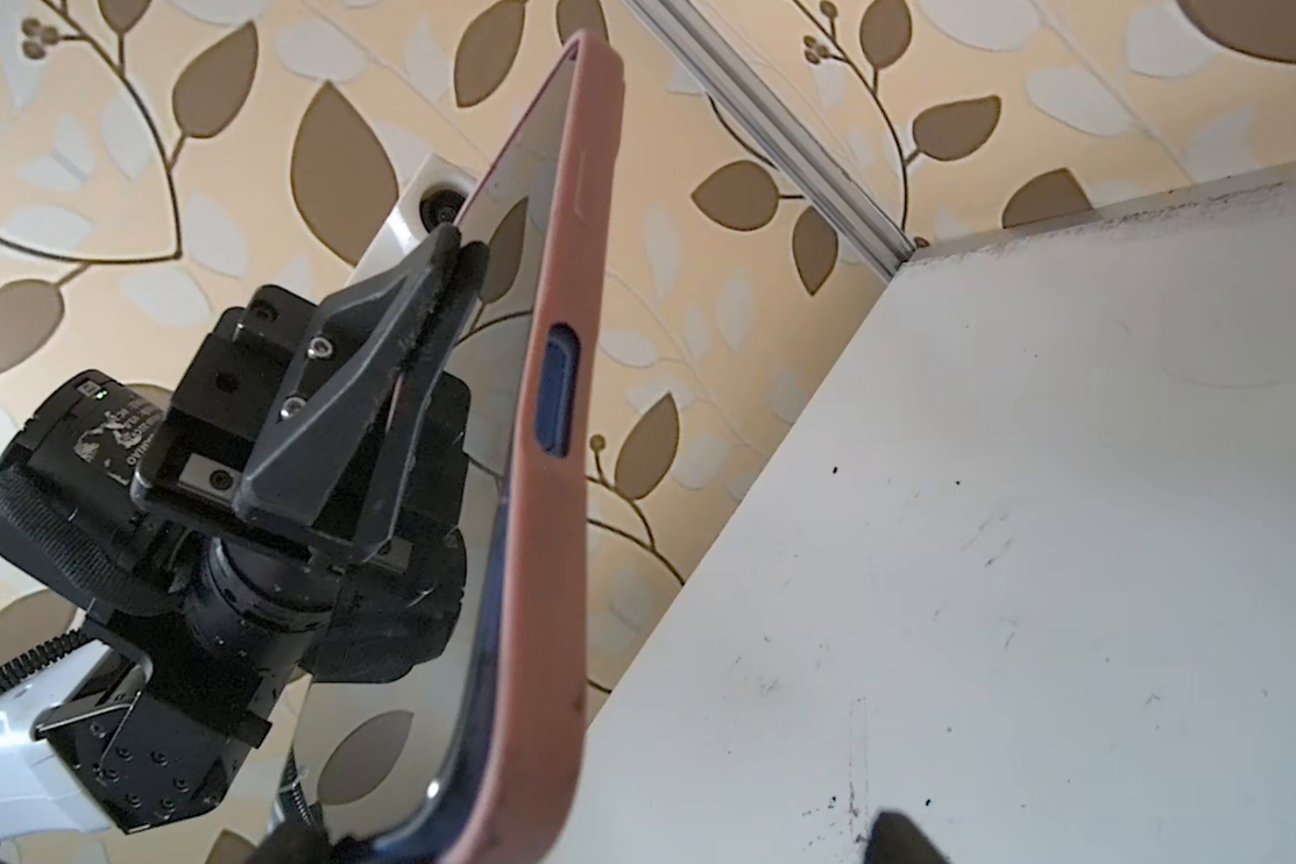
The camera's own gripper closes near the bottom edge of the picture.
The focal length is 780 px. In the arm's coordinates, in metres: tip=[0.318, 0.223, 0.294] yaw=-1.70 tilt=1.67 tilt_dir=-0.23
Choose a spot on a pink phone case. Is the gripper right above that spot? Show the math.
Pink phone case: pixel (530, 778)
Going straight down, the gripper lands at: (584, 860)
Offset right in the image ~ 0.012 m (measured in the arm's xy plane; from this camera angle, the point appears left of the landing spot)
Offset up in the image ~ -0.010 m (measured in the arm's xy plane; from this camera angle, the point appears above the landing spot)
Image right, in the arm's axes = (cos(yaw), sin(yaw)) = (cos(-1.70), sin(-1.70)) = (-0.129, -0.992)
Image up, in the arm's axes = (-sin(yaw), cos(yaw)) = (0.992, -0.129)
Move = offset right * image right + offset up * image up = 0.012 * (-0.129, -0.992) + (-0.010) * (0.992, -0.129) = (-0.011, -0.011) m
Target = tip + move = (0.318, 0.223) + (-0.011, -0.011) = (0.307, 0.212) m
Distance to move = sqrt((-0.011)**2 + (-0.011)**2) = 0.016 m
Lined up (within 0.02 m)? 0.016 < 0.02, so yes
